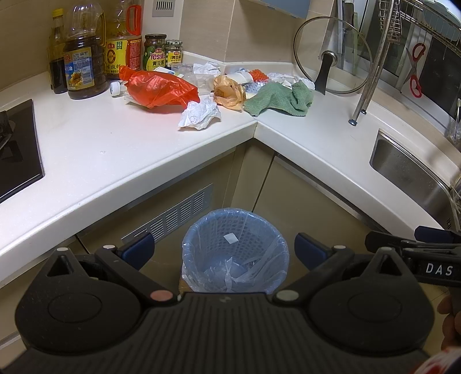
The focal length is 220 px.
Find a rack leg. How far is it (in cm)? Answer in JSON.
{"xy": [360, 104], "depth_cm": 49.7}
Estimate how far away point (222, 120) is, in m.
0.389
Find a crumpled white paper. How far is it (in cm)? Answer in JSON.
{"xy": [200, 115], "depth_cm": 33.4}
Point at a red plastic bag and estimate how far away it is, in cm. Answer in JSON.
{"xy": [158, 89], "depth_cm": 33.3}
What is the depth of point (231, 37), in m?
0.495
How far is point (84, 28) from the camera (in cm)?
30.3
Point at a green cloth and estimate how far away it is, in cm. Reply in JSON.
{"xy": [281, 99], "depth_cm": 43.7}
